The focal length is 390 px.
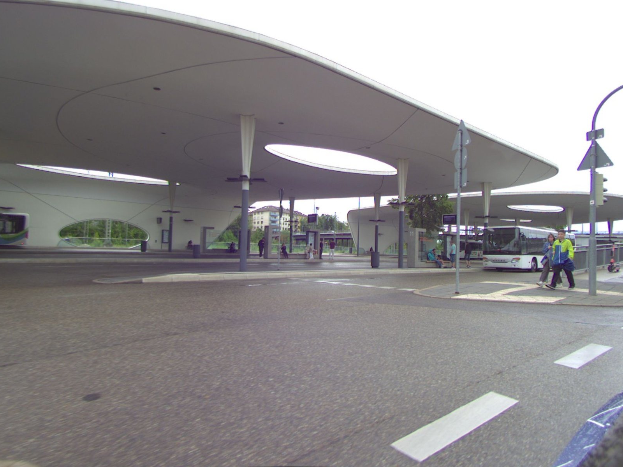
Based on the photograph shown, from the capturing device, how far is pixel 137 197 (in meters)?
43.2

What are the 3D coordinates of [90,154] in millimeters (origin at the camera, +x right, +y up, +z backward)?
(-14745, 5105, -24954)

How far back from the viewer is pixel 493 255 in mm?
27507

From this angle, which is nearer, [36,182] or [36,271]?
[36,271]

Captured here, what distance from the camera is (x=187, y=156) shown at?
82.5ft

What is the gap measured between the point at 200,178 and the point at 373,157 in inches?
607

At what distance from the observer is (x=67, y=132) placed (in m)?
20.0

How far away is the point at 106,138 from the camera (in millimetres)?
21061

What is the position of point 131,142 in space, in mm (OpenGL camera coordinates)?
(-10461, 5091, -21833)

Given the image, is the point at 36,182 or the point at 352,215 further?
the point at 352,215

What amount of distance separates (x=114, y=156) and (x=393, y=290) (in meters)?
22.3

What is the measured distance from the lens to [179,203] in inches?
1834

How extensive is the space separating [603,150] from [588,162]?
1.40 ft

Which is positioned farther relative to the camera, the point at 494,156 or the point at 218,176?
the point at 218,176

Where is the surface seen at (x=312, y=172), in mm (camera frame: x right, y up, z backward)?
(89, 4838, -31893)

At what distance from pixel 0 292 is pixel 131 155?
17933mm

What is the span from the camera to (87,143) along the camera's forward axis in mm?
22241

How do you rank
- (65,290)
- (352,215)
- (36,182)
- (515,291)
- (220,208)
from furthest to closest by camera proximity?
(352,215)
(220,208)
(36,182)
(515,291)
(65,290)

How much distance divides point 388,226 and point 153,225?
4414cm

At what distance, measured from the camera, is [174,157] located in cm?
2536

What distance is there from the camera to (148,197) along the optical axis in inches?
1729

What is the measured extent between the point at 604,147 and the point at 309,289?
846cm

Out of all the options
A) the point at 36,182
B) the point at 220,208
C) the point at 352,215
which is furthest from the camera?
the point at 352,215
